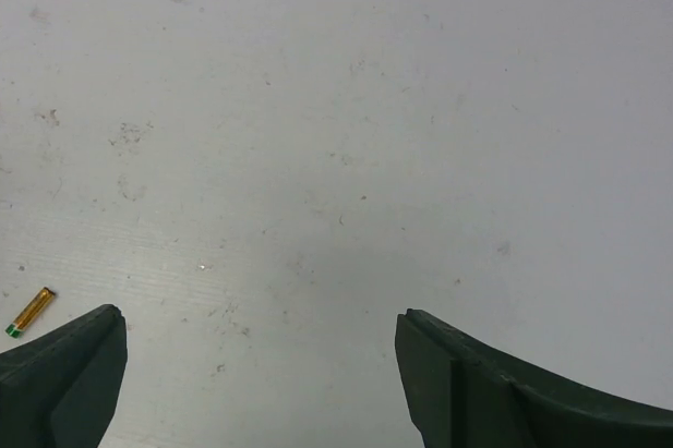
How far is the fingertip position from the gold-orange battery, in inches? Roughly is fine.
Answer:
10 in
